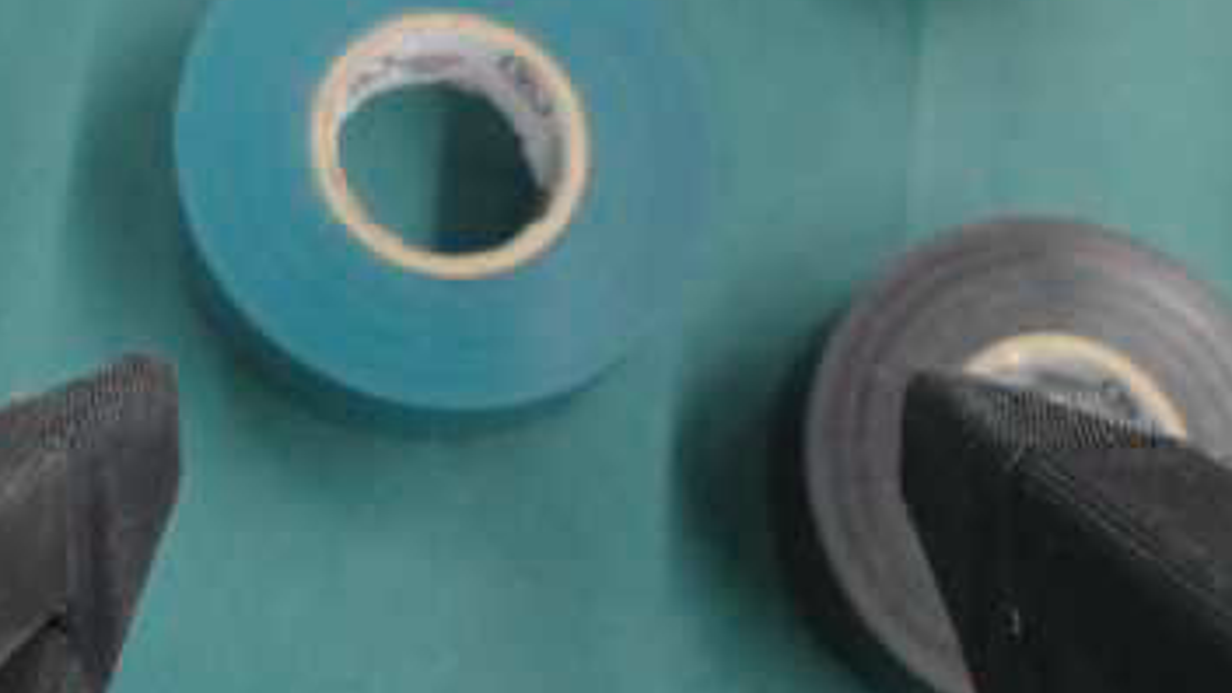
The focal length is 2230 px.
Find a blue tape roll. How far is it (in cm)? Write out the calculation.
Position in the image: (488, 1)
Edges: (176, 155), (708, 155)
Span in pixels = 708 - 176 = 532 px
True span ~ 7.1 cm
Depth = focal length * true span / span in pixels = 2230 * 7.1 / 532 = 29.8 cm
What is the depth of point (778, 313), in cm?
31.2
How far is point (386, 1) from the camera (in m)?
0.30
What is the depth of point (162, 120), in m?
0.30
